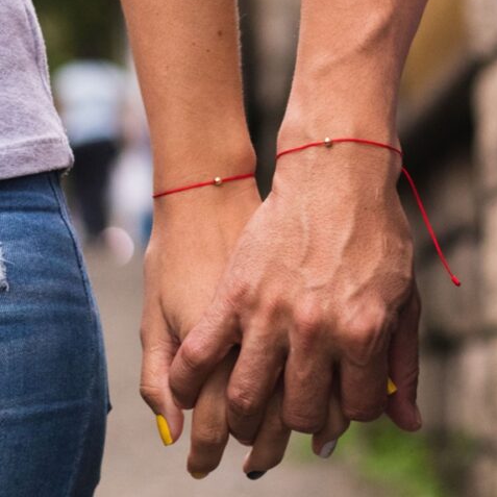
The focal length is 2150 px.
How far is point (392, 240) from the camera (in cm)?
109.8
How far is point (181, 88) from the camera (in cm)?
118.8
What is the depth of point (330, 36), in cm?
111.0
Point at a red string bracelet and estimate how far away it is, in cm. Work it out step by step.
Location: (403, 172)
Edges: (326, 137), (460, 280)
Size in the image = sqrt((460 - 326)^2 + (280 - 137)^2) = 196 px
Physical size ≈ 10.0 cm
Distance from the camera = focal length * physical size / size in the image = 2150 * 10.0 / 196 = 109.7 cm
